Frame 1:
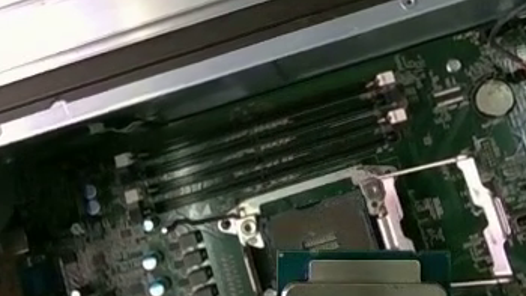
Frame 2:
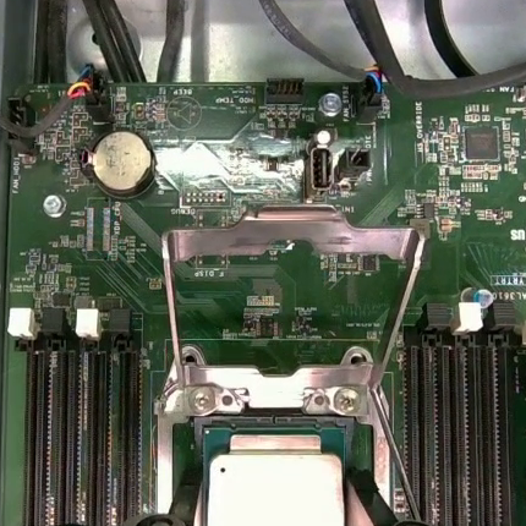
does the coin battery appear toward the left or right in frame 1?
right
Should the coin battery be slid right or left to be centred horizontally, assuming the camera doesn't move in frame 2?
right
